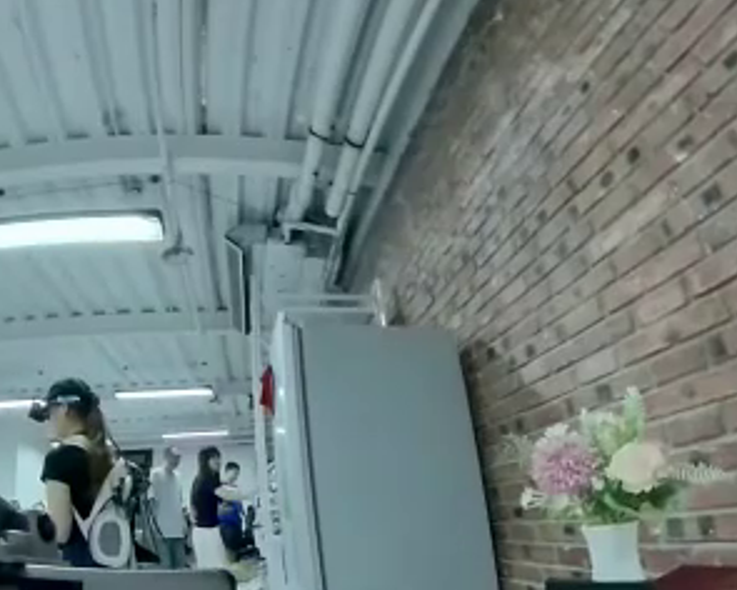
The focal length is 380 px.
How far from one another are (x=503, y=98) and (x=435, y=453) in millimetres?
1094

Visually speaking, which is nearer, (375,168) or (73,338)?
(375,168)

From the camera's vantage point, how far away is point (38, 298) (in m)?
2.864

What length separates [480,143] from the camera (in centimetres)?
125.1

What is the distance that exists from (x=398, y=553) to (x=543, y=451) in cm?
67.8

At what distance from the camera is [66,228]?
5.940ft

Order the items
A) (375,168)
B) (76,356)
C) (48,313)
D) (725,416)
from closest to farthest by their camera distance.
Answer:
1. (725,416)
2. (375,168)
3. (48,313)
4. (76,356)

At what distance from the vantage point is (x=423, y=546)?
80.8 centimetres

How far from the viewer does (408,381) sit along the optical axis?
41.56 inches

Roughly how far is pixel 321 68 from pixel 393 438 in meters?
1.392

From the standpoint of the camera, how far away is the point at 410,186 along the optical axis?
1.780m

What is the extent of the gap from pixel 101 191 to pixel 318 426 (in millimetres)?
2267

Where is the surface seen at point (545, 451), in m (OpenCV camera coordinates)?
(0.173, 0.143, 0.317)

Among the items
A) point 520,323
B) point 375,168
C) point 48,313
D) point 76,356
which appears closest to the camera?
point 520,323

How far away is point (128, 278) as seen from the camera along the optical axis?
2.943 m

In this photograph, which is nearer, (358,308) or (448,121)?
(448,121)

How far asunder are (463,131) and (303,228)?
119.6 centimetres

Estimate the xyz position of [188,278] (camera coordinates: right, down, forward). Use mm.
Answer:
(-1492, -183, 3043)

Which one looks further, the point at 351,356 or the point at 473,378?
the point at 473,378

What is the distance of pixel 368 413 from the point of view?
966mm

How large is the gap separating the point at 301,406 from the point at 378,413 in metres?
0.212

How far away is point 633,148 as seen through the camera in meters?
0.700

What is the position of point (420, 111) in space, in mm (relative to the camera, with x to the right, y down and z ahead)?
(232, -848, 1726)
